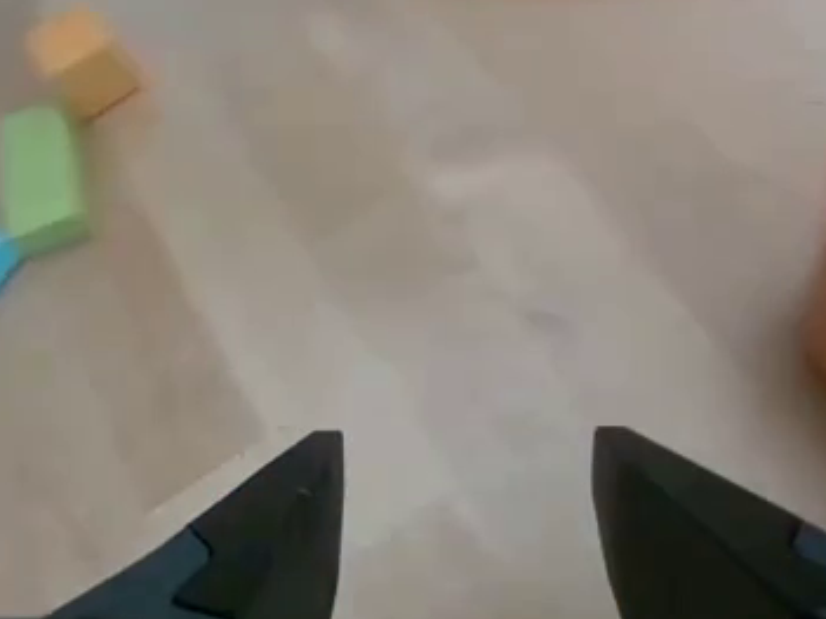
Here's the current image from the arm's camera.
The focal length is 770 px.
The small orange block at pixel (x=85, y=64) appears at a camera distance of 30 centimeters.
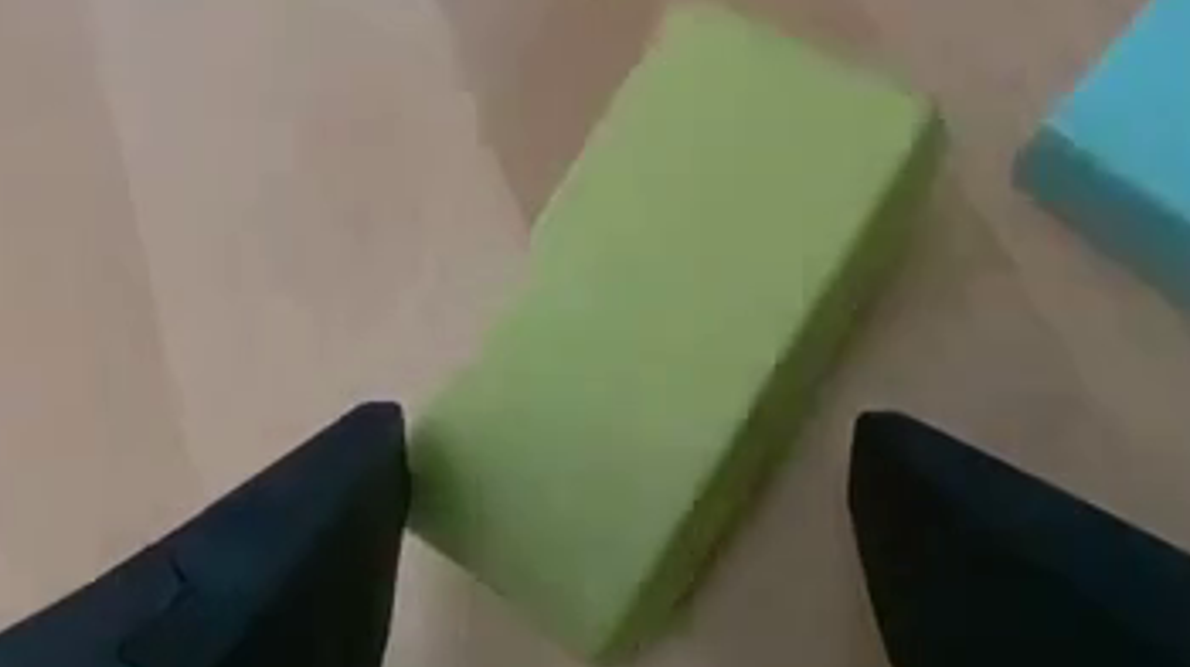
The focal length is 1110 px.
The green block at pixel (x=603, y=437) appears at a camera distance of 10 centimeters.
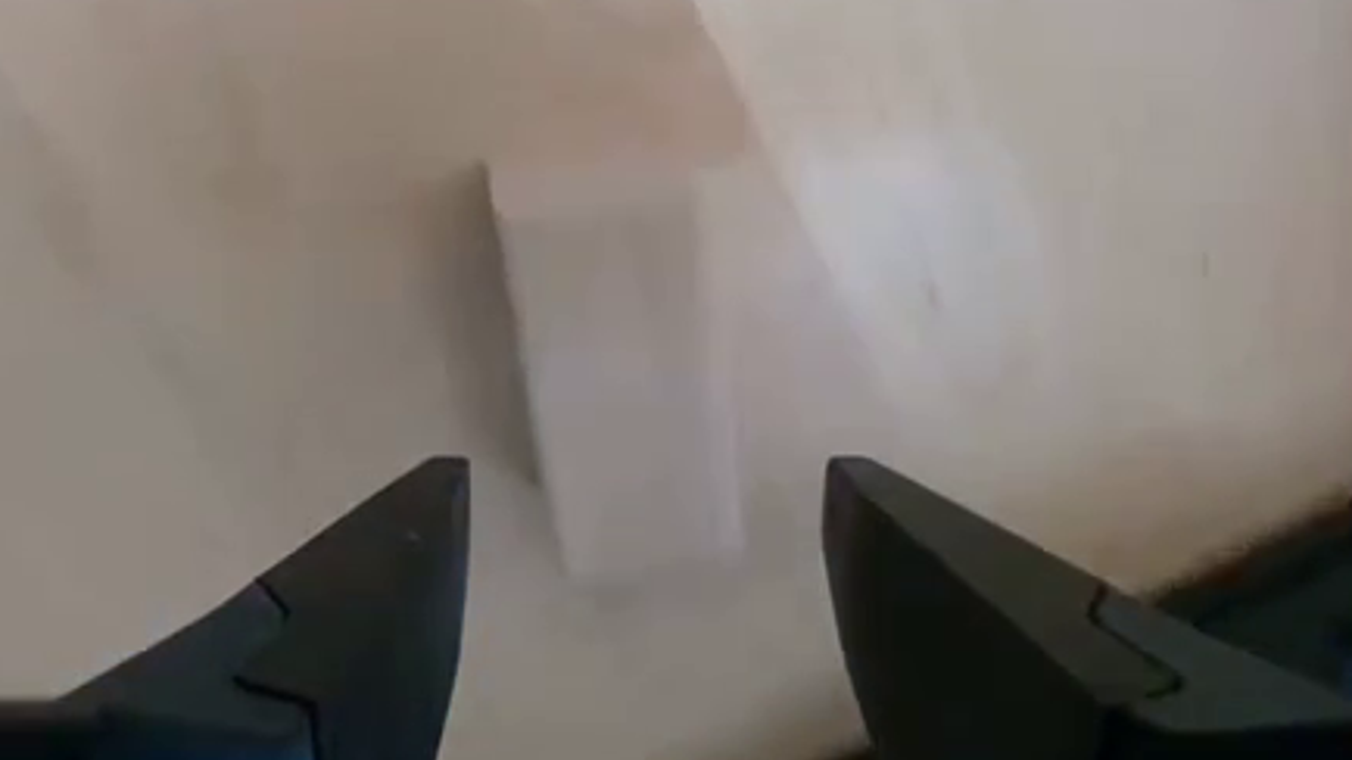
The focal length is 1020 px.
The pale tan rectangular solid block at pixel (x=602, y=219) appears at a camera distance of 16 centimeters.
